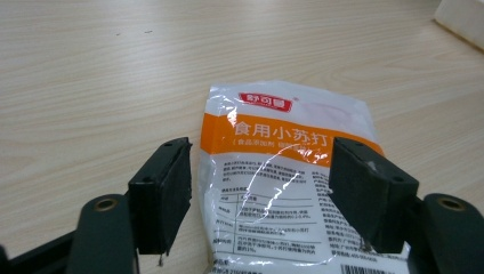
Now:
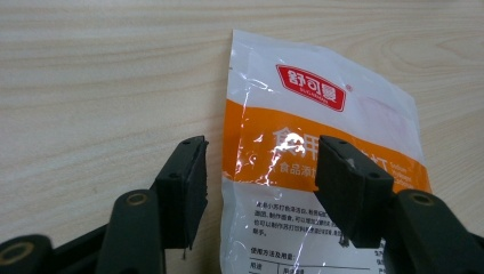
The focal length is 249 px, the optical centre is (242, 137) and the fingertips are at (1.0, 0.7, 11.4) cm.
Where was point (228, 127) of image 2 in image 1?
[205, 127]
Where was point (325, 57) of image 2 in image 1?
[277, 85]
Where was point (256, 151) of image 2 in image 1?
[225, 137]
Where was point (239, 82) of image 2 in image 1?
[213, 104]
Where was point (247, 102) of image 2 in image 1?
[218, 113]
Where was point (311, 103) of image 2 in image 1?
[263, 109]
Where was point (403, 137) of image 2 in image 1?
[348, 123]
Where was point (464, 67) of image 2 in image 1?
[416, 77]
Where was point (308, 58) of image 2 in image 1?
[263, 87]
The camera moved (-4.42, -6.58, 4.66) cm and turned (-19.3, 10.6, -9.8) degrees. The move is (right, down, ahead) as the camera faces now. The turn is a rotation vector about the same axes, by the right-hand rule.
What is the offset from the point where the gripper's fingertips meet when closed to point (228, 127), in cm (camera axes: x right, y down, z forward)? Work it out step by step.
In image 1: (205, 127)
Lens distortion: small
Corrected for the turn = (205, 127) rotated by (19.3, -10.6, 9.8) degrees = (161, 24)
Disparity in y = 24 - 127 = -103 px
Pixels from centre = 24 - 137 = -113 px
Depth = (focal length × move down - pixels from centre × move ahead) / disparity = (249 × (-6.58) - (-113) × 4.66) / (-103) = (-1638.42 - (-526.58)) / (-103) = -1111.84 / (-103) = 10.8 cm
Right of the camera = (x - centre x) × depth / focal length = (228 - 242) × 10.8 / 249 = -0.6 cm
Down from the camera = (y - centre y) × depth / focal length = (127 - 137) × 10.8 / 249 = -0.4 cm
Offset = (right, down, depth) - fingertips = (-0.6, -0.4, 10.8) - (1.0, 0.7, 11.4) = (-1.6, -1.1, -0.6) cm
Between the fingers? maybe
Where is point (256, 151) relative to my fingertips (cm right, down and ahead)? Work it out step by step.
In image 1: (225, 137)
Lens distortion: small
Corrected for the turn = (225, 137) rotated by (19.3, -10.6, 9.8) degrees = (183, 41)
Disparity in y = 41 - 151 = -110 px
Pixels from centre = 41 - 137 = -96 px
Depth = (focal length × move down - pixels from centre × move ahead) / disparity = (249 × (-6.58) - (-96) × 4.66) / (-110) = (-1638.42 - (-447.36)) / (-110) = -1191.06 / (-110) = 10.8 cm
Right of the camera = (x - centre x) × depth / focal length = (256 - 242) × 10.8 / 249 = 0.6 cm
Down from the camera = (y - centre y) × depth / focal length = (151 - 137) × 10.8 / 249 = 0.6 cm
Offset = (right, down, depth) - fingertips = (0.6, 0.6, 10.8) - (1.0, 0.7, 11.4) = (-0.4, -0.1, -0.6) cm
Between the fingers? yes
